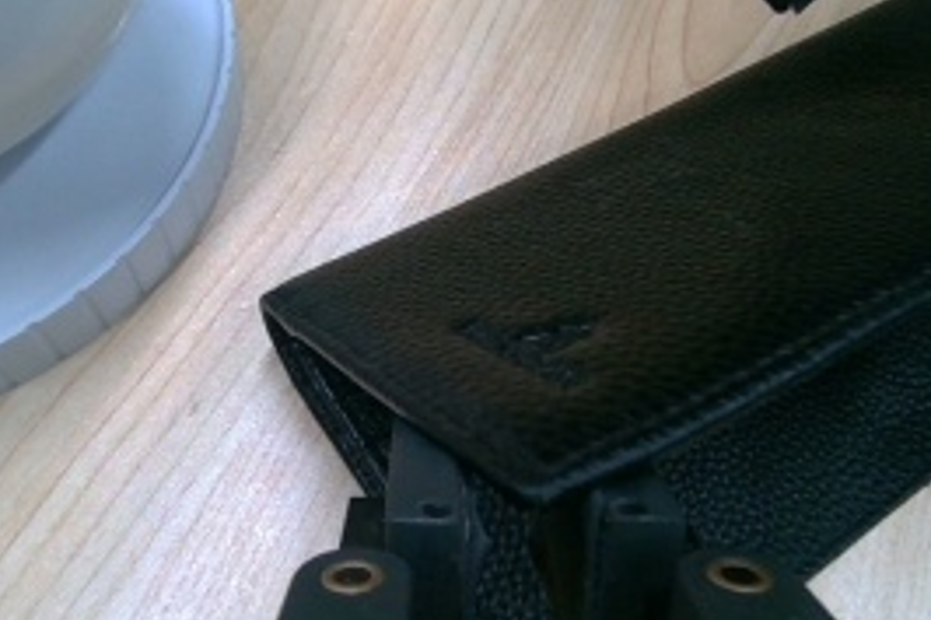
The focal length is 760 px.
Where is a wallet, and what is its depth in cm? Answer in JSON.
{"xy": [666, 320], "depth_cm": 9.2}
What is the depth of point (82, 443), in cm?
14.4
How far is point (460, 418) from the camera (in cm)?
8.8
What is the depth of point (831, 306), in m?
0.088
